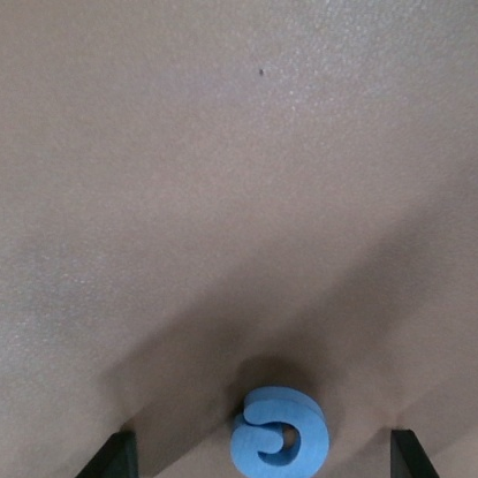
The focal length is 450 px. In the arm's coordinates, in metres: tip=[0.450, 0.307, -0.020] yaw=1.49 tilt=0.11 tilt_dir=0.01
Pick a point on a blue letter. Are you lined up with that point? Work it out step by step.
Blue letter: pixel (279, 434)
Going straight down, the gripper lands at: (263, 440)
Gap right in the picture ≈ 0.006 m
Gap up in the picture ≈ 0.016 m
Picture right, in the arm's axes = (cos(yaw), sin(yaw)) = (cos(1.49), sin(1.49)) = (0.081, 0.997)
Picture up, in the arm's axes = (-sin(yaw), cos(yaw)) = (-0.997, 0.081)
Move = gap right · picture right + gap up · picture up = 0.006 · (0.081, 0.997) + 0.016 · (-0.997, 0.081) = (-0.015, 0.007) m
New position = tip + move = (0.450, 0.307) + (-0.015, 0.007) = (0.435, 0.314) m
Distance to move = √((-0.015)² + 0.007²) = 0.017 m
Lined up (within 0.02 m)? 0.017 < 0.02, so yes
